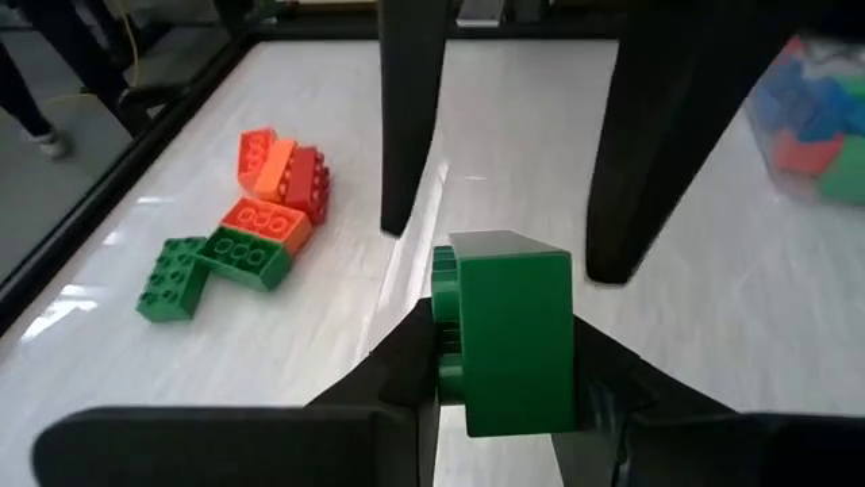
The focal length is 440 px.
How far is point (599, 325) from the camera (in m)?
0.28
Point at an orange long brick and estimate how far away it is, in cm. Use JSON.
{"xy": [272, 183], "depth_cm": 35.4}
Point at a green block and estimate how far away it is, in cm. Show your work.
Pixel: (169, 298)
Edges: (160, 320), (194, 236)
Apparent span = √((194 - 160)² + (320 - 236)²) = 91 px
Real span ≈ 6.5 cm
Distance = focal length · real span / apparent span = 440 · 6.5 / 91 = 31.4 cm
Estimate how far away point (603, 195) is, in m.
0.09
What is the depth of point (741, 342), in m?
0.26
